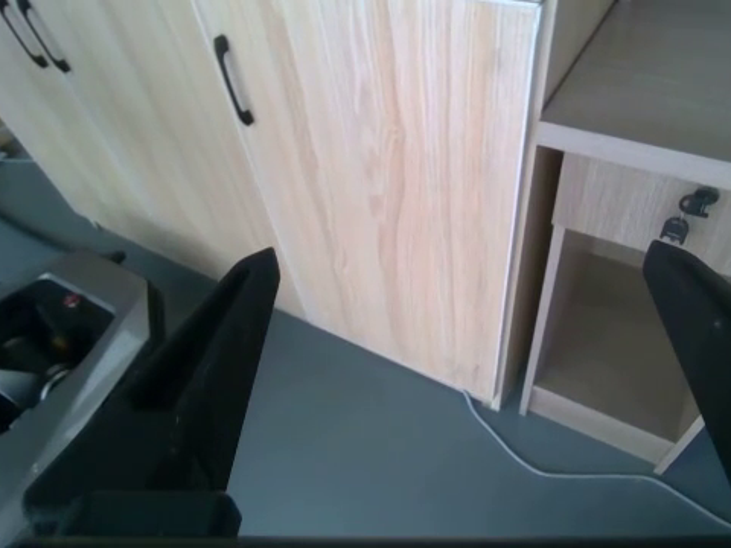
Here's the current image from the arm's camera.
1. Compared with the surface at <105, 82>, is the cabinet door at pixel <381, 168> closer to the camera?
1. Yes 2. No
1.
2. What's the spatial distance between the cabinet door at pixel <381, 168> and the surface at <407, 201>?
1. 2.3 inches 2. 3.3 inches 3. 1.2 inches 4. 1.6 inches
1.
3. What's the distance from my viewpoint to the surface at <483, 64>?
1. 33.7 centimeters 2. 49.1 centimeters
2.
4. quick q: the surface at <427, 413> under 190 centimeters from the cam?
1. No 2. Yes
2.
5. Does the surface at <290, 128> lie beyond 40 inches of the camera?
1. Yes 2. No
2.
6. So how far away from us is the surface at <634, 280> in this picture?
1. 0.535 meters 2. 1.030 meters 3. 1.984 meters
2.
